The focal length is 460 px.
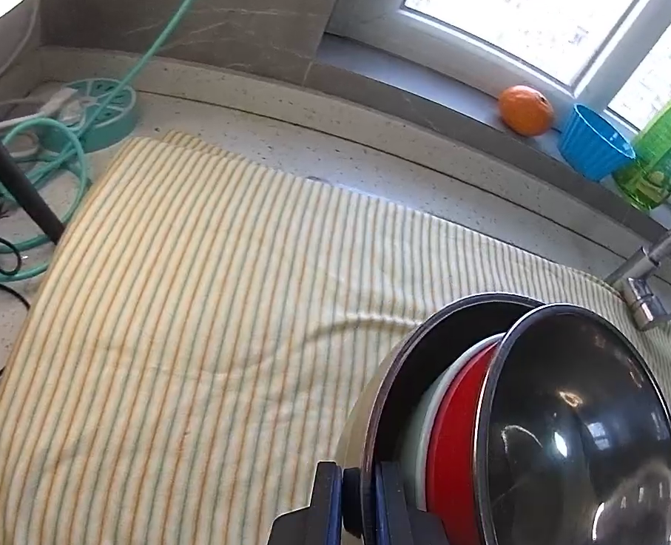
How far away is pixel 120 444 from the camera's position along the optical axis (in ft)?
0.76

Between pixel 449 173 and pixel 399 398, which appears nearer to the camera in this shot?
pixel 399 398

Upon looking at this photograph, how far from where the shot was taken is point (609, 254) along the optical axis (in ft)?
2.06

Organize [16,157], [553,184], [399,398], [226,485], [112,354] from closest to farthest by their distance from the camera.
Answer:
1. [399,398]
2. [226,485]
3. [112,354]
4. [16,157]
5. [553,184]

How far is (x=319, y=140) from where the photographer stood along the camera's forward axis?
21.03 inches

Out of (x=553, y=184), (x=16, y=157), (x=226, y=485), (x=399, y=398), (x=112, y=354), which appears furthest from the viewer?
(x=553, y=184)

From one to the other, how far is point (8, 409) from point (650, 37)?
2.725ft

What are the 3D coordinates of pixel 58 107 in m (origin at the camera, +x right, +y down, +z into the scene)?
(-0.262, -0.169, 0.357)

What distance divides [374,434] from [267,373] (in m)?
0.19

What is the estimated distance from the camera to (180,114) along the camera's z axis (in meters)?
0.49

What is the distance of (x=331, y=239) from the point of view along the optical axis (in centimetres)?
38.3

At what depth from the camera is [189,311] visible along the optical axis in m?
0.30

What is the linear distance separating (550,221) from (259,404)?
516 mm

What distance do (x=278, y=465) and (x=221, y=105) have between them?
1.416 feet

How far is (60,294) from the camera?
0.27m

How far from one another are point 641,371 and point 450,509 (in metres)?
0.10

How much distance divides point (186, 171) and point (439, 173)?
0.33 m

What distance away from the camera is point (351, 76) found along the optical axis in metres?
0.50

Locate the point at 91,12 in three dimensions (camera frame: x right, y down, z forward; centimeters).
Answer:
(-29.2, -32.9, 42.9)

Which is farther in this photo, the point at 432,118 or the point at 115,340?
the point at 432,118

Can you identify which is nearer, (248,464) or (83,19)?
(248,464)

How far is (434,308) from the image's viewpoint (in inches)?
14.44

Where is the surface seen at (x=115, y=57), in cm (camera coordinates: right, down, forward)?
(-26.5, -27.4, 46.6)
